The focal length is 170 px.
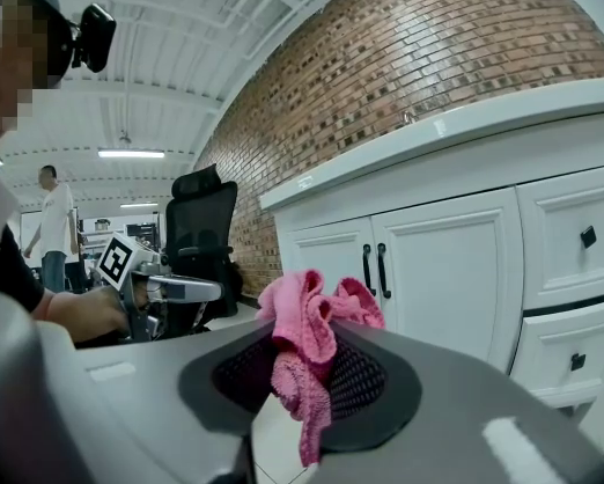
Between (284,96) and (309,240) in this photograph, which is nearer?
(309,240)

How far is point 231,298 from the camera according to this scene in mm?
658

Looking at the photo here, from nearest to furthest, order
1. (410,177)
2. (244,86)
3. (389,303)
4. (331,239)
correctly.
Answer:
(410,177) < (389,303) < (331,239) < (244,86)

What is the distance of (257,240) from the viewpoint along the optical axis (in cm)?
160.7

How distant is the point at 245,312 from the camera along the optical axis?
5.712 ft

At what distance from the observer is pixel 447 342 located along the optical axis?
0.281m

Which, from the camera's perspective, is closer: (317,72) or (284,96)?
(317,72)

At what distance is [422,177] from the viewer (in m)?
0.290

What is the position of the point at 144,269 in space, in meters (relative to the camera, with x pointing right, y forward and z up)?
(-0.206, 0.182, -0.038)

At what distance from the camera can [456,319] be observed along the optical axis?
27.0 centimetres

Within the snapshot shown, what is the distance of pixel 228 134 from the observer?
1.884 m

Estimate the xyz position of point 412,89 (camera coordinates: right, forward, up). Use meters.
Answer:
(0.528, 0.575, 0.717)

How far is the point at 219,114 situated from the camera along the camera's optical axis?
209.8 centimetres

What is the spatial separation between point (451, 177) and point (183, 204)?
4.068 ft

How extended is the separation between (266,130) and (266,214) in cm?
74.8

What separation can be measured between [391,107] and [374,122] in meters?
0.116

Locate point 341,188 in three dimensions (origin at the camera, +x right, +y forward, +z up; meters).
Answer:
(0.101, 0.422, 0.135)

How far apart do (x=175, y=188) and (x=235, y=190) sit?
45.0 centimetres

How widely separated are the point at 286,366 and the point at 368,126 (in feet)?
3.327

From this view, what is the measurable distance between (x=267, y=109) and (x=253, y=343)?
1756 millimetres

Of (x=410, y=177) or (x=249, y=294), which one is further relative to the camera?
(x=249, y=294)

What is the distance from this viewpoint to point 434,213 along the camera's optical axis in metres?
0.286

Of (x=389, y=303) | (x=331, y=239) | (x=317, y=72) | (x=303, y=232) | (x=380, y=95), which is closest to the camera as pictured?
(x=389, y=303)
